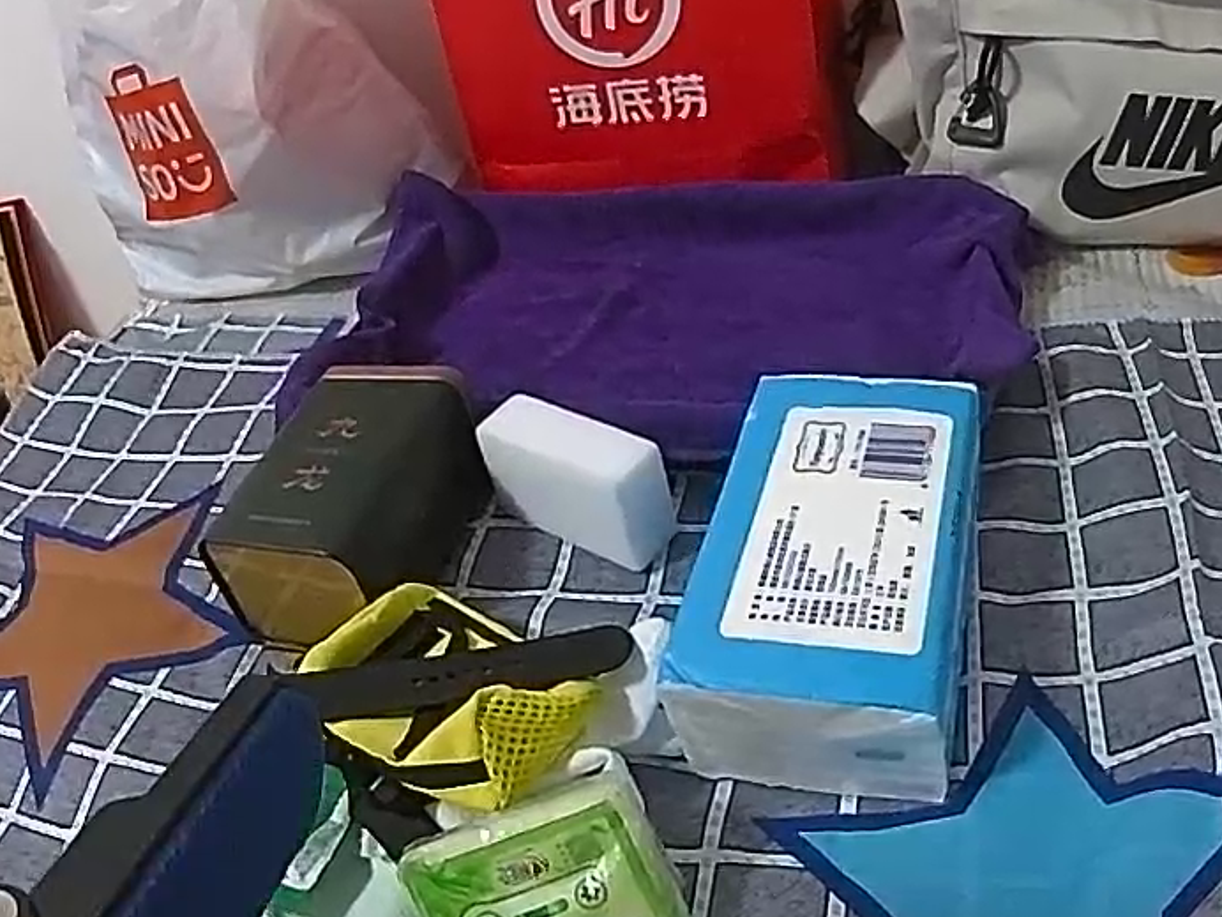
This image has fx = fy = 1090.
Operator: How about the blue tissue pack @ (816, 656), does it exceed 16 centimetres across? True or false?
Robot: false
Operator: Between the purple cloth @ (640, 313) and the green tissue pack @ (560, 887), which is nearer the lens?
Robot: the green tissue pack
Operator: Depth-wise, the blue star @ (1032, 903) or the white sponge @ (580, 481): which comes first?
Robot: the blue star
